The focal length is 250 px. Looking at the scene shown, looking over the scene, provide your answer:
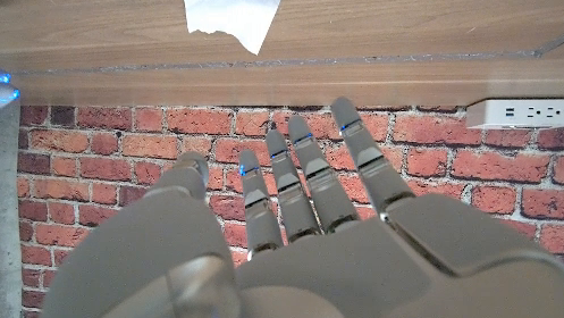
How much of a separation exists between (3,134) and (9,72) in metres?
0.469

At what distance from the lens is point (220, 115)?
658 mm

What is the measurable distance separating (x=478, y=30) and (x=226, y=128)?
0.518 m

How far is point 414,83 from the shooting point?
434 mm

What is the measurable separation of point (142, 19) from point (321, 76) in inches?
9.90

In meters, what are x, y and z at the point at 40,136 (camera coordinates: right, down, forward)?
(-0.739, -0.060, 0.761)

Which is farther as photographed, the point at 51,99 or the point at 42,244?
the point at 42,244

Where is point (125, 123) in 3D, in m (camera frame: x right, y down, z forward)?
(-0.440, -0.090, 0.707)

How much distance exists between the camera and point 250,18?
246 mm

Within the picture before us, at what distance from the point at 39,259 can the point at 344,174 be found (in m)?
0.977

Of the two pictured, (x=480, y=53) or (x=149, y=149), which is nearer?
(x=480, y=53)

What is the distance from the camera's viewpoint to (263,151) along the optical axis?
0.638 metres

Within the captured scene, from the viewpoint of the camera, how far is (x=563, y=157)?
547 millimetres

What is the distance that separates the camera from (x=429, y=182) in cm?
58.5

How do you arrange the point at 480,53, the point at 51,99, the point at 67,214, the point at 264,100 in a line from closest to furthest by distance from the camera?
the point at 480,53 < the point at 264,100 < the point at 51,99 < the point at 67,214

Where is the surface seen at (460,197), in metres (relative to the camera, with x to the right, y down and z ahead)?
(0.401, 0.081, 0.575)

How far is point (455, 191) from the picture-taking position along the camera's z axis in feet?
1.892

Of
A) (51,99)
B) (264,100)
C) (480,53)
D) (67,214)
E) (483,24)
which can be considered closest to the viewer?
(483,24)

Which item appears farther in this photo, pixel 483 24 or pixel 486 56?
pixel 486 56

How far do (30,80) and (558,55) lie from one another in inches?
33.08

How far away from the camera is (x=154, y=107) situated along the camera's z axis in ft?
2.273

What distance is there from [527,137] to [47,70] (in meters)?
0.939

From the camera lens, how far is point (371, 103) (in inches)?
22.50
